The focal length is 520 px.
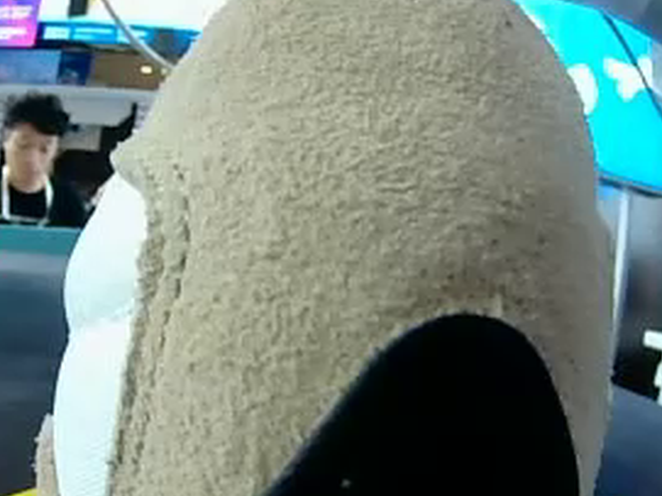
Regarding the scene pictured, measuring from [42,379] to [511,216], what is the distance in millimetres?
264

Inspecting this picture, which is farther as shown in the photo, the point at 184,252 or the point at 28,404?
the point at 28,404

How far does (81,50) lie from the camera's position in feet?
17.80

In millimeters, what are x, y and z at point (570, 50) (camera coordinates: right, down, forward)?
(861, -711, 1612)

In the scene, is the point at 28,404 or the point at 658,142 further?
the point at 658,142

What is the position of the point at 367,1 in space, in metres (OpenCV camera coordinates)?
(0.006, -0.035, 0.067)

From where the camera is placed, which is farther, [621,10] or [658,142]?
[658,142]

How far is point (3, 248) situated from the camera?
0.97m

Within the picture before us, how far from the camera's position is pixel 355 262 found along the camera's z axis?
58 millimetres

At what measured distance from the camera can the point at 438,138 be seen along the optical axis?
6.4 cm

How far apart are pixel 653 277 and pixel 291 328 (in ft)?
7.05

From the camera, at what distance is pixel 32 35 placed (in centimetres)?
497.9

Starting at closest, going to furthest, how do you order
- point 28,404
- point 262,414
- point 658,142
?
point 262,414 < point 28,404 < point 658,142

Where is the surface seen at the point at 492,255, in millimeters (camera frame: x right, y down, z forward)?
(20, 1, 63)

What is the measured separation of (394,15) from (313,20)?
0.01 meters

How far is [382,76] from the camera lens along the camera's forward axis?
6.5 cm

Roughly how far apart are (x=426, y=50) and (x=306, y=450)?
0.05 meters

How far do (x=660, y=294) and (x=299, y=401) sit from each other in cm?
214.1

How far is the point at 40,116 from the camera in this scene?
1.33 metres

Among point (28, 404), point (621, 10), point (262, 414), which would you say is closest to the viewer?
point (262, 414)

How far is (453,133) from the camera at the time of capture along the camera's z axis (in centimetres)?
6.5

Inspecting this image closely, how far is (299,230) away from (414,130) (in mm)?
20

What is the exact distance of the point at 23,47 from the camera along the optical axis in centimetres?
493.3
